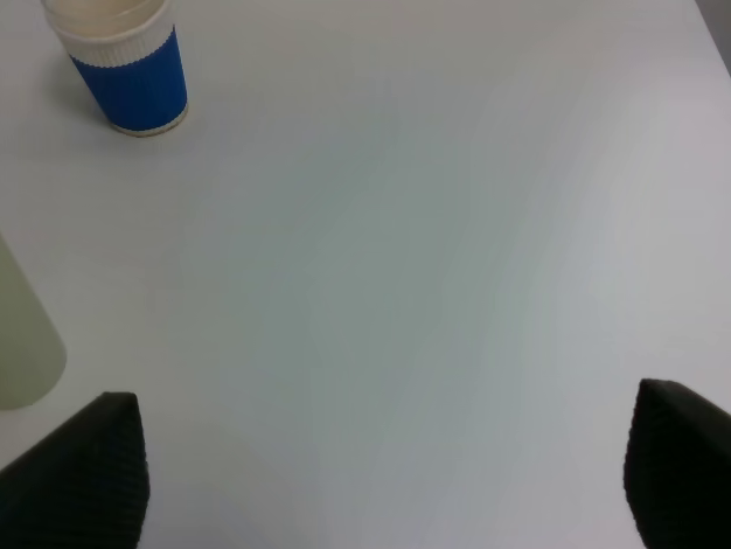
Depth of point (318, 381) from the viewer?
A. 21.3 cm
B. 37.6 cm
B
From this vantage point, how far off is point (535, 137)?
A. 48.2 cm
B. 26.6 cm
A
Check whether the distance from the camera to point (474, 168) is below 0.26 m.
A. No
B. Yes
A
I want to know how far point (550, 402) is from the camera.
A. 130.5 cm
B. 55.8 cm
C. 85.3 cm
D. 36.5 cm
D
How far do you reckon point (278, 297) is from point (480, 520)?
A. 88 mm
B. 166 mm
B
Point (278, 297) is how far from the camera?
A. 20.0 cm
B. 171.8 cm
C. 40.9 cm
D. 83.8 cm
C
